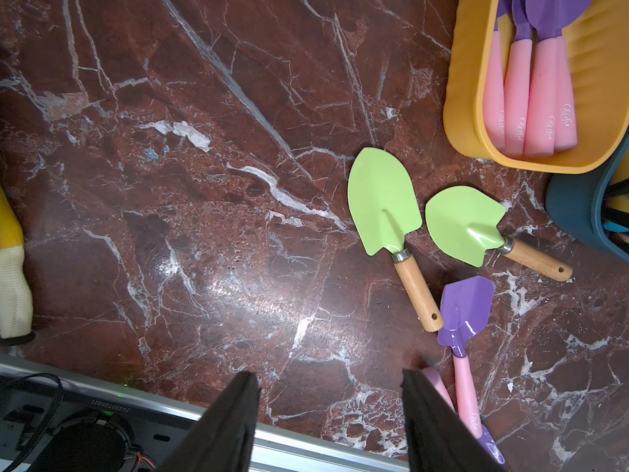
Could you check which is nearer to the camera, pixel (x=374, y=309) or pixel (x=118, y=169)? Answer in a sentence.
Pixel (x=118, y=169) sits closer.

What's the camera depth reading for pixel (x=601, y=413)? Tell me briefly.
16.2 in or so.

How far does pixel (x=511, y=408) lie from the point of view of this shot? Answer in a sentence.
I'd say 14.7 in.

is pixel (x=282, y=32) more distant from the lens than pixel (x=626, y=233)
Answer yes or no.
no

